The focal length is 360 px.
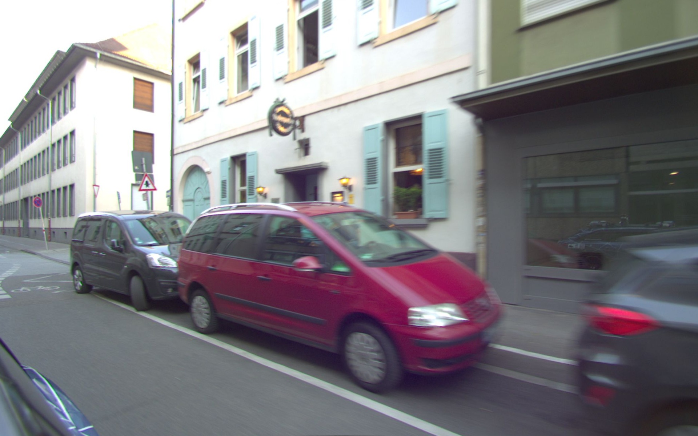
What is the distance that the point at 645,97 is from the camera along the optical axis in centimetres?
477

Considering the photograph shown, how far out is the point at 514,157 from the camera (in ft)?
18.9

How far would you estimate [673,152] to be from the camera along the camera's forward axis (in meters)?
8.45

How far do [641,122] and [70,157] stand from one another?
29815 mm

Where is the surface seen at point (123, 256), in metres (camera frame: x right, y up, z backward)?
(-3.99, -0.70, -6.57)

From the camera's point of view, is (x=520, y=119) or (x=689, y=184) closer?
(x=520, y=119)

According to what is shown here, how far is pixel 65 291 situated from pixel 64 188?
2155 centimetres

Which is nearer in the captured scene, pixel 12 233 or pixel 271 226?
pixel 271 226

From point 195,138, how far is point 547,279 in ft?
38.4

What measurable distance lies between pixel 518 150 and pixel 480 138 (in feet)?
2.24

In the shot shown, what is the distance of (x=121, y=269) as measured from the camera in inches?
258

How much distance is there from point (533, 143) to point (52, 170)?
33998 mm

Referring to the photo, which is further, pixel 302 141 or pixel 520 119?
pixel 302 141

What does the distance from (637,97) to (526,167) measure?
1.58 metres

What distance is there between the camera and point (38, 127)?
32.0 metres

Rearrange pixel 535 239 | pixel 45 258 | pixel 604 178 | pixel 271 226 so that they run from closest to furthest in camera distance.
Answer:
1. pixel 271 226
2. pixel 535 239
3. pixel 604 178
4. pixel 45 258

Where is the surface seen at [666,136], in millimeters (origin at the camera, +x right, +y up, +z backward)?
(4120, 1004, -4631)

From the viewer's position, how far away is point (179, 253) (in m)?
5.45

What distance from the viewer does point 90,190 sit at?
22.1m

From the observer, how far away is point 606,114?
5.01 m

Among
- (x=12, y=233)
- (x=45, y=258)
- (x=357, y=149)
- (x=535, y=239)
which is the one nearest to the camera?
(x=535, y=239)

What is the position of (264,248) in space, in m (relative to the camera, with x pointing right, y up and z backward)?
(-0.89, -0.35, -4.10)

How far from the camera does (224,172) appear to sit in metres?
11.4
